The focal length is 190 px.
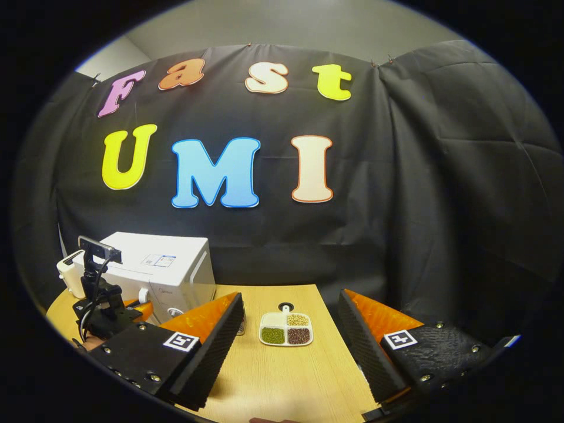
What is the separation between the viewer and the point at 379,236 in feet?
2.193

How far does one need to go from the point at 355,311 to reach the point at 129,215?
2.735 feet

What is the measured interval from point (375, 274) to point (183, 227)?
0.803m

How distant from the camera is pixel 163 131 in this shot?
56.6 centimetres

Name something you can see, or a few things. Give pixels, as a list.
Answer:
- wooden table [289,375]

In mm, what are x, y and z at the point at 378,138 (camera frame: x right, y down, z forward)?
(395, -344, 646)

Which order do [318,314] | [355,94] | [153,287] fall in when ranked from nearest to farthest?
[153,287]
[318,314]
[355,94]

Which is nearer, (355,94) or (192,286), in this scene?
(192,286)

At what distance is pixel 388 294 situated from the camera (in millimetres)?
611

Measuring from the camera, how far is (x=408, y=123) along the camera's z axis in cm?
53.9

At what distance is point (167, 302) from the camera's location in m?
0.333

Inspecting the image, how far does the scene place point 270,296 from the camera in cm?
62.2

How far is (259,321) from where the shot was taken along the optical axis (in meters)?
0.485

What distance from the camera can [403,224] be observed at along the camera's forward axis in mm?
580

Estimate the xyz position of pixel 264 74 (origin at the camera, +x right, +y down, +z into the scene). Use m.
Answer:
(-0.083, -0.668, 0.594)

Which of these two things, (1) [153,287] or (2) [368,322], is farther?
(1) [153,287]

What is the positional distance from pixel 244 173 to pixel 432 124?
2.412 feet

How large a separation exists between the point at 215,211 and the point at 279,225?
0.247 m
